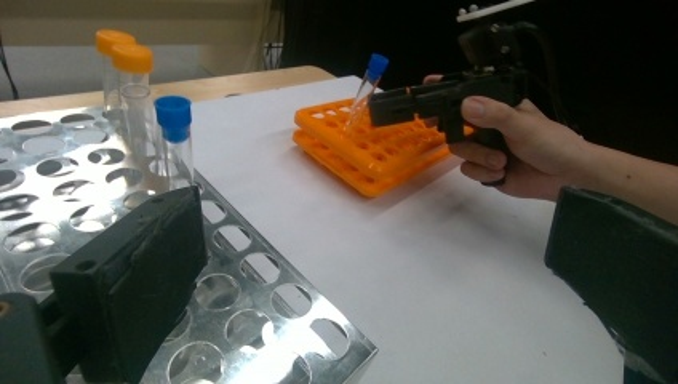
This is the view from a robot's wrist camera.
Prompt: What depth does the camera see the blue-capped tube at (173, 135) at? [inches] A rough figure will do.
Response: 7

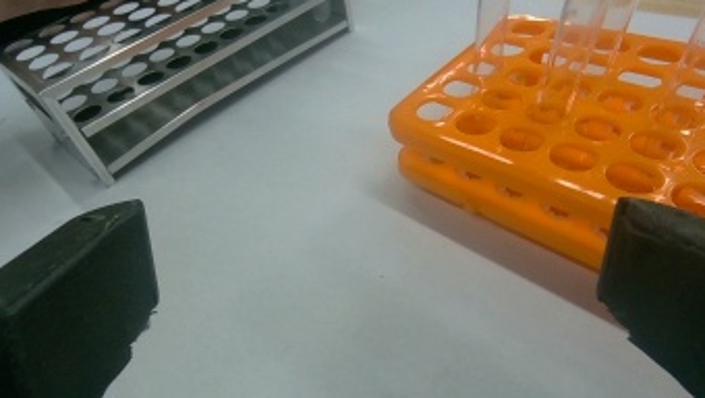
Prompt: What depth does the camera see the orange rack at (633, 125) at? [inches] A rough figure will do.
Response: 7

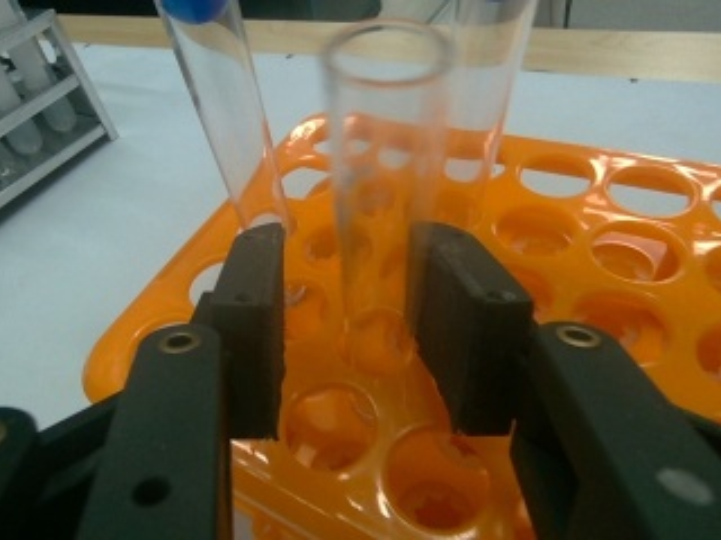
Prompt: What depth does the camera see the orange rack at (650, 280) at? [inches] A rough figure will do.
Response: 5

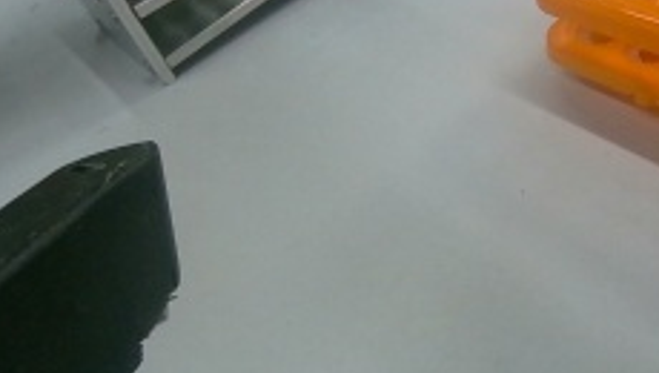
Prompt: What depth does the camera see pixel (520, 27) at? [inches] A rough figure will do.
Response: 11

